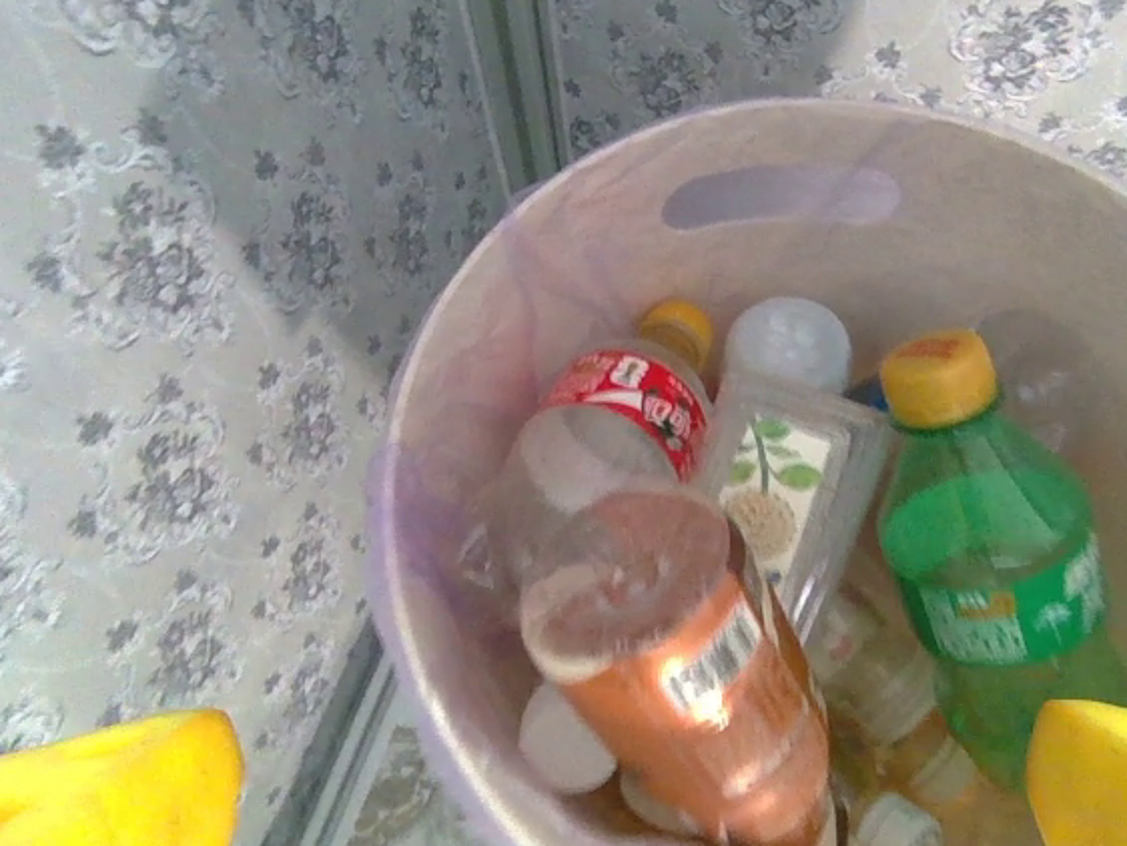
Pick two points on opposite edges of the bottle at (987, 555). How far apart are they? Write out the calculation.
Actual size ≈ 5.8 cm
Opposite edges: (901, 588), (1092, 516)
Apparent size = √((1092 − 901)² + (588 − 516)²) = 204 px
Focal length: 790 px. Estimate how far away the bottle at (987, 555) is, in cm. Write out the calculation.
Distance = focal length × actual size / apparent size = 790 × 5.8 / 204 = 22.5 cm
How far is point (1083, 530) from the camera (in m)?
0.224
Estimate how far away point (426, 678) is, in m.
0.189
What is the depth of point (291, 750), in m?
0.456
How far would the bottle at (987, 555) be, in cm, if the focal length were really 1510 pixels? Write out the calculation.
Distance = focal length × actual size / apparent size = 1510 × 5.8 / 204 = 42.9 cm
